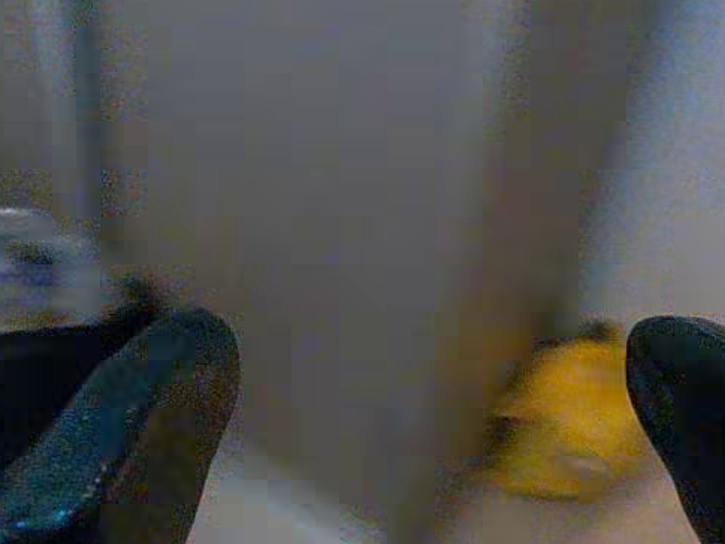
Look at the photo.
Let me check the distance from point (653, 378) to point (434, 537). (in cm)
91.9

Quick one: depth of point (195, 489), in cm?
8.5

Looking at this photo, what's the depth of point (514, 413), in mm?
930

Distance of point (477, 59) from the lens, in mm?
492

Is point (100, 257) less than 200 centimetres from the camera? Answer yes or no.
Yes.

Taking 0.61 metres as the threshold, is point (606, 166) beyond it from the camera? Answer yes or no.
Yes.

